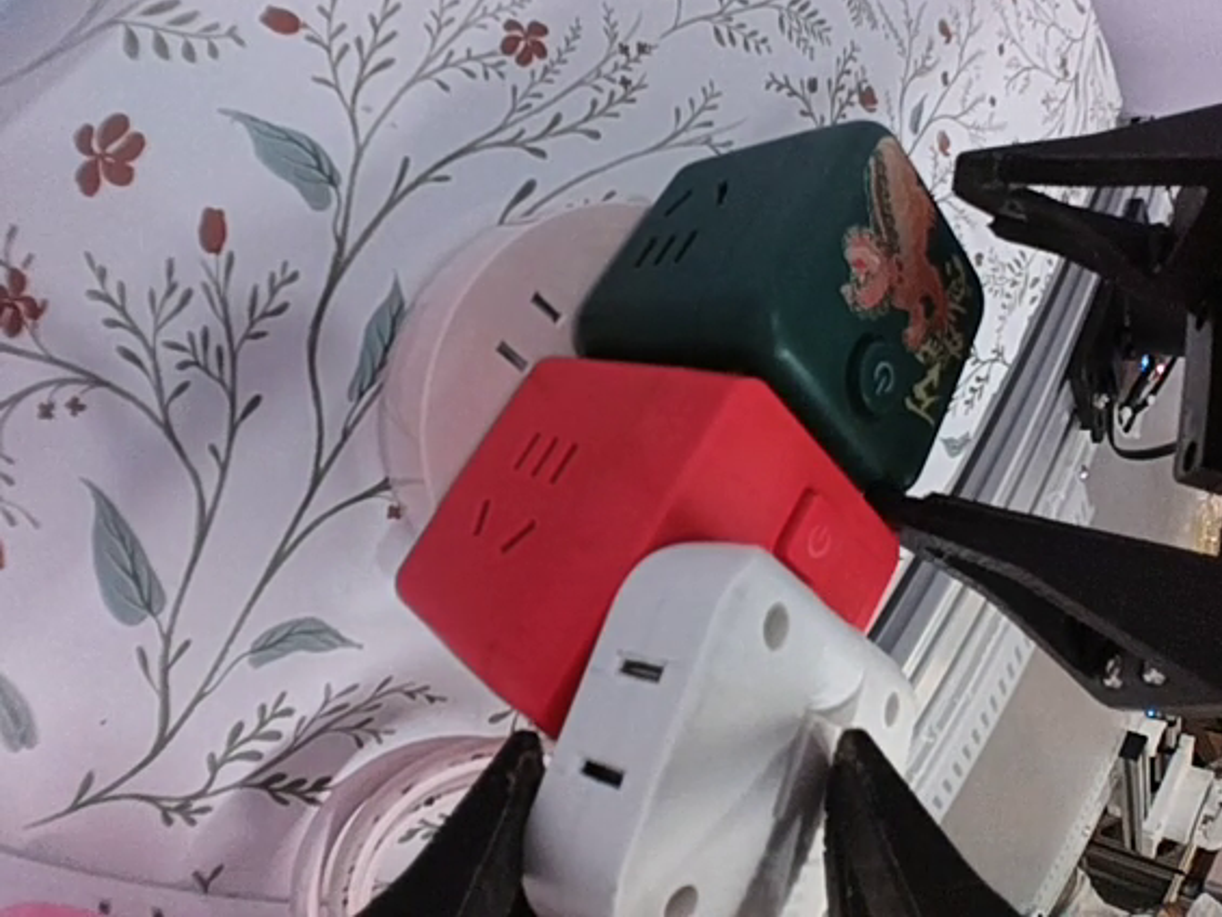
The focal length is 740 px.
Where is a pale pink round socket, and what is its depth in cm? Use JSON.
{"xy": [498, 310], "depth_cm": 14.3}
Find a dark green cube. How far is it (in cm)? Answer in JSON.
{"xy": [794, 262], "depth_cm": 11.4}
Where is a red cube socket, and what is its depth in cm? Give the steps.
Pixel: (608, 463)
Edge pixels: (502, 695), (786, 411)
Size in pixels = sqrt((786 - 502)**2 + (695 - 411)**2) = 402 px
Real size ~ 5.8 cm
Distance from the camera = focal length * real size / size in pixels = 740 * 5.8 / 402 = 10.7 cm
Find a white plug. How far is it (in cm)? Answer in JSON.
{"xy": [723, 684], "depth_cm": 7.7}
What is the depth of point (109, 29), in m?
0.109
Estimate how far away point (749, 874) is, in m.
0.079
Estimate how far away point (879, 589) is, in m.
0.129
